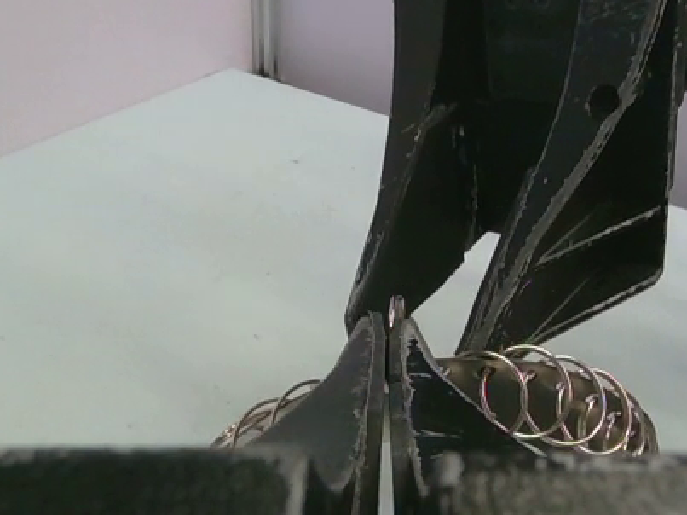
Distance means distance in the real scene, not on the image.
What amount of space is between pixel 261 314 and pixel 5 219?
25.6cm

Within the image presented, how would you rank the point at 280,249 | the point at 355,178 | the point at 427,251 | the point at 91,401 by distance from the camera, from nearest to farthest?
the point at 427,251 < the point at 91,401 < the point at 280,249 < the point at 355,178

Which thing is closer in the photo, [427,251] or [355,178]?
[427,251]

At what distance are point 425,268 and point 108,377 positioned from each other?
1.022 ft

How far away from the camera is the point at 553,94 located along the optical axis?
0.656ft

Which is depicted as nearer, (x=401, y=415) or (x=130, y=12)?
(x=401, y=415)

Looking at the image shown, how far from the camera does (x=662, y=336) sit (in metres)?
0.508

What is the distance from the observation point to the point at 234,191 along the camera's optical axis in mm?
651

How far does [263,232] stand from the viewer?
1.966ft

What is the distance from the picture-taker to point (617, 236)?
19.4 cm

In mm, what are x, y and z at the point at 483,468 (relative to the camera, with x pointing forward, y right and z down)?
(34, 7, 11)

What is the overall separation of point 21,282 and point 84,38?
0.309 metres

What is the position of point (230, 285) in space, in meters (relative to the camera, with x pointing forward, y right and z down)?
(0.536, -0.088, 0.022)

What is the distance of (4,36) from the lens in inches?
25.13

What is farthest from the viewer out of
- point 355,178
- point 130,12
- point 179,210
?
point 130,12

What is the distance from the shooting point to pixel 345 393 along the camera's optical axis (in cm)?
10.0

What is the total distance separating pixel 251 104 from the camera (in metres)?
0.817

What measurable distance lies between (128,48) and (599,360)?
23.64 inches

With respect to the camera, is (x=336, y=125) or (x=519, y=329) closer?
(x=519, y=329)

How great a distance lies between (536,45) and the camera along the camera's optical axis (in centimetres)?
19.7

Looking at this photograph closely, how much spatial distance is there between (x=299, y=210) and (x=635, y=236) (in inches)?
17.97

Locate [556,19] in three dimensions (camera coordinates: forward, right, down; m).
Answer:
(0.190, 0.062, -0.070)
